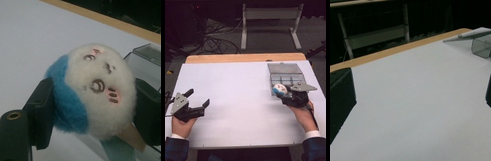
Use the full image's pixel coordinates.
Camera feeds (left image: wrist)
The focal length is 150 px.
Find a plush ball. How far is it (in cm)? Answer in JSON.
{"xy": [93, 90], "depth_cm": 6.6}
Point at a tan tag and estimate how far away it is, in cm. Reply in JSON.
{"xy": [132, 136], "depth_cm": 7.4}
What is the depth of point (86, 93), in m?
0.07
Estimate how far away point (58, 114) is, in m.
0.08
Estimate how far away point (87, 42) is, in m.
0.32
